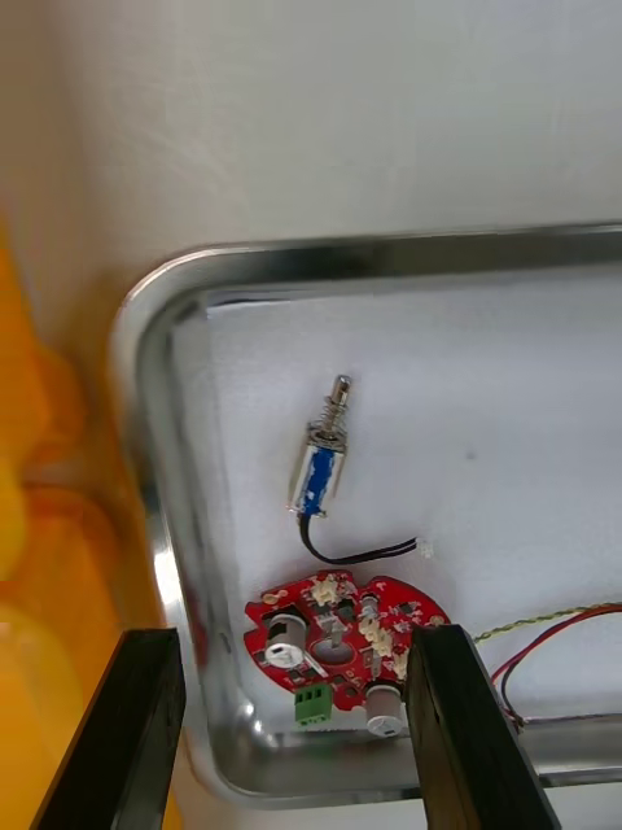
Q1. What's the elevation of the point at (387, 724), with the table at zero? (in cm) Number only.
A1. 2.1

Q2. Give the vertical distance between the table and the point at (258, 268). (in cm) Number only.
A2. 2.5

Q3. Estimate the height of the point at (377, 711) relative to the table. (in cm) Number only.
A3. 1.8

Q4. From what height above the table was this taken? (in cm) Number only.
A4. 17.3

